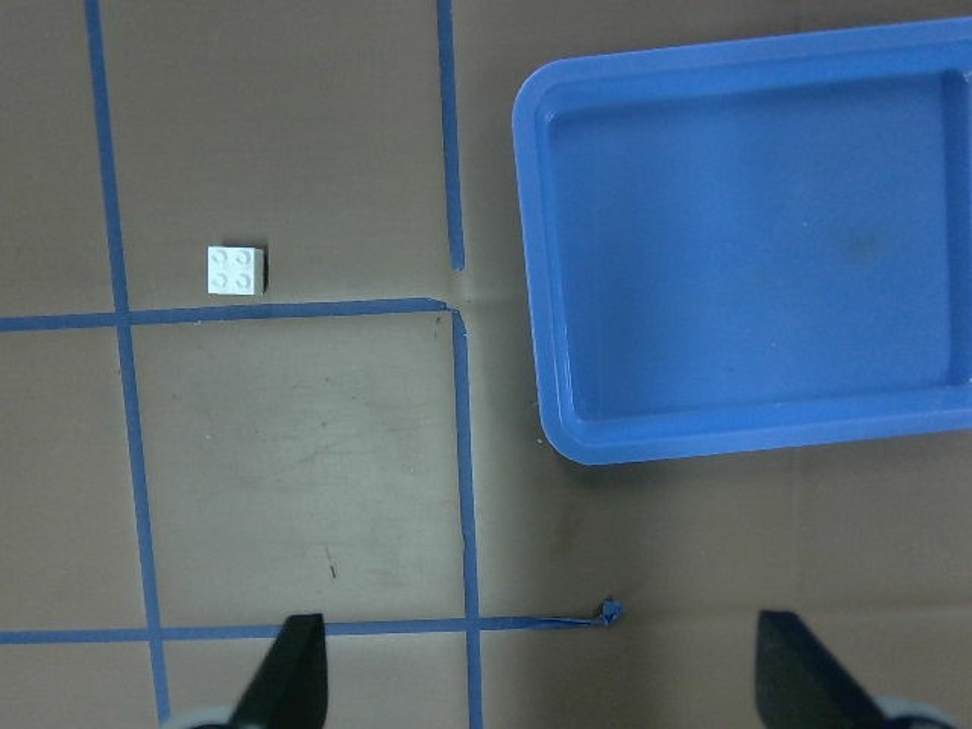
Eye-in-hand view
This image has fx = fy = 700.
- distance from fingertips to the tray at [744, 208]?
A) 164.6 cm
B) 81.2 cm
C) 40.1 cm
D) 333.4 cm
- C) 40.1 cm
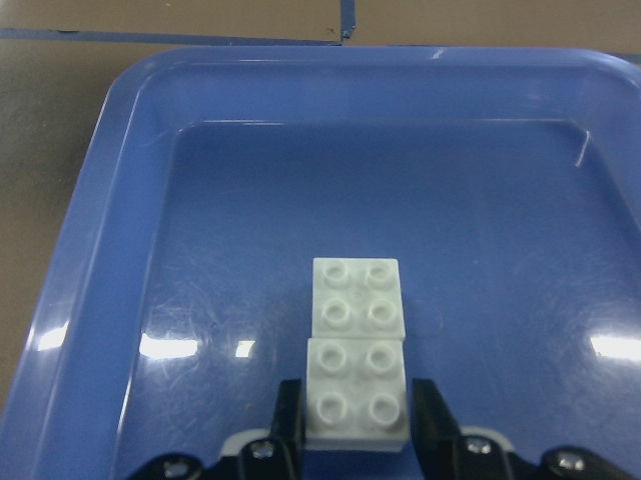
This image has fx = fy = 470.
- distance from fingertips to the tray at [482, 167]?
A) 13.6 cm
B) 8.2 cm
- A) 13.6 cm
